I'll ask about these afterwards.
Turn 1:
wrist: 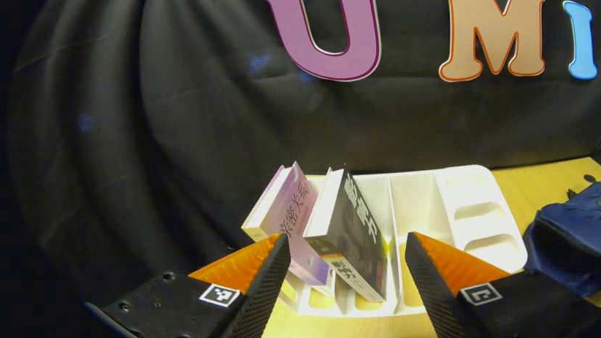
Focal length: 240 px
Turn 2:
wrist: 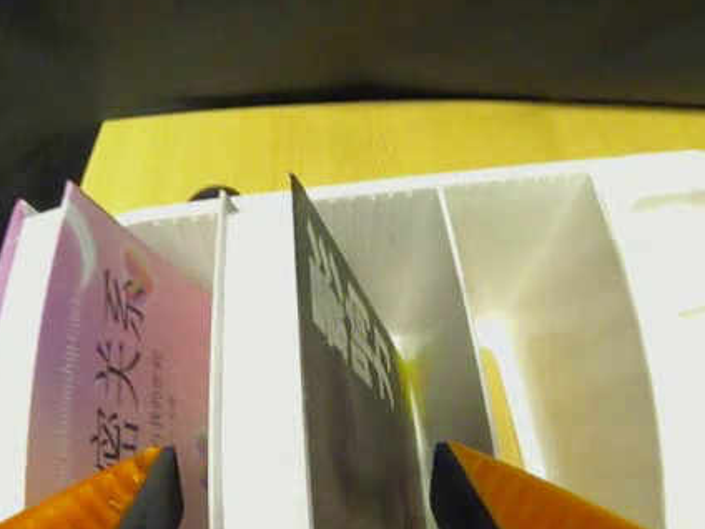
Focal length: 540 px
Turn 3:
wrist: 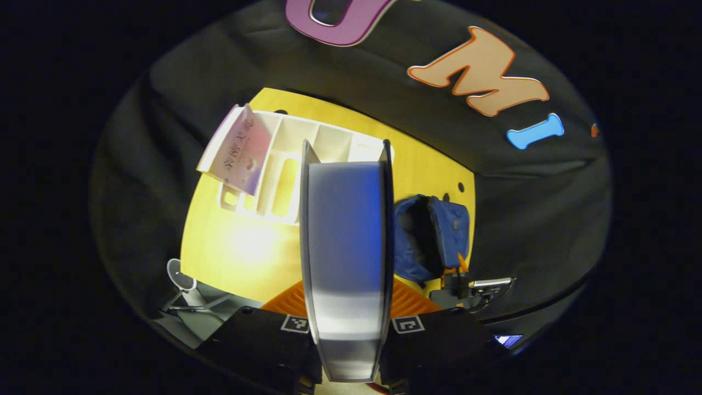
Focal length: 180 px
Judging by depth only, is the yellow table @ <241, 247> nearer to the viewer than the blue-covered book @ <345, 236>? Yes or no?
No.
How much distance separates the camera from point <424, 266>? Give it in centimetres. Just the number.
51.8
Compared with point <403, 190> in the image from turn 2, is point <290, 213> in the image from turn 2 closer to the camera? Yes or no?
Yes.
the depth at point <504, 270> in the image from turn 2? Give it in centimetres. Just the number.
32.3
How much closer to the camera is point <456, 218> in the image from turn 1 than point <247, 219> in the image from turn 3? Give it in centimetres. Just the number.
13.5
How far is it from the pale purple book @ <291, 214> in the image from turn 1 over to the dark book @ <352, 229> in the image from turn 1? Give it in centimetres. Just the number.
8.4
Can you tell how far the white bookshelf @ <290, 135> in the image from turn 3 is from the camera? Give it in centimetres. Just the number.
35.8
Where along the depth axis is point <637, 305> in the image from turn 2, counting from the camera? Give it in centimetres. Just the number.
21.9
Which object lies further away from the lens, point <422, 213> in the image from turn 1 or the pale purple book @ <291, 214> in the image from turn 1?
point <422, 213> in the image from turn 1
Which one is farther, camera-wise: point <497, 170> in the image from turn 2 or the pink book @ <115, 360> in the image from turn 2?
point <497, 170> in the image from turn 2
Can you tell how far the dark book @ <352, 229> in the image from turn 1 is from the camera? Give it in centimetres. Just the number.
28.2
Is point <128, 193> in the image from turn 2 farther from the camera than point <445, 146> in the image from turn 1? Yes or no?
No.
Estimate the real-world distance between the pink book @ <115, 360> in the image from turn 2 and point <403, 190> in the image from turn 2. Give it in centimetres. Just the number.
14.2
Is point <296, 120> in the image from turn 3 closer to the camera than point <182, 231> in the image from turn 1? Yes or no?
Yes.
